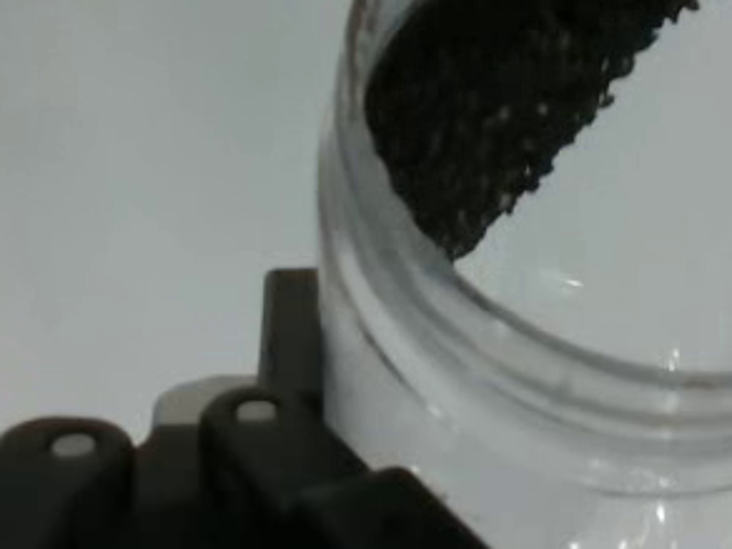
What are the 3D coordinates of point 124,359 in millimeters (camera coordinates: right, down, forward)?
(-167, 59, 1048)

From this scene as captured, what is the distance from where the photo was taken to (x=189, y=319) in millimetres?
1045

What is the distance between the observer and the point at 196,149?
3.392 ft

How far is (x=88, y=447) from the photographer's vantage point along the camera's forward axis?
13.9cm

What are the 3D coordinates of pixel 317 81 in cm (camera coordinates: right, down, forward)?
(-3.3, -13.2, 103.1)

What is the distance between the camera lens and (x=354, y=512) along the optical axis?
117mm

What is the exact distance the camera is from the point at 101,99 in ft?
3.384

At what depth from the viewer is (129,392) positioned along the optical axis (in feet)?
3.444

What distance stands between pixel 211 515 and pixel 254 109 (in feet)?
2.960

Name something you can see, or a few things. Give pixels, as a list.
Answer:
- jar (645, 204)

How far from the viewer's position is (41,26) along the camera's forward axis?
1028 millimetres

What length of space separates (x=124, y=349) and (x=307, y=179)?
0.567 ft

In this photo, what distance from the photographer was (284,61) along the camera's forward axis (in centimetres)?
102.9
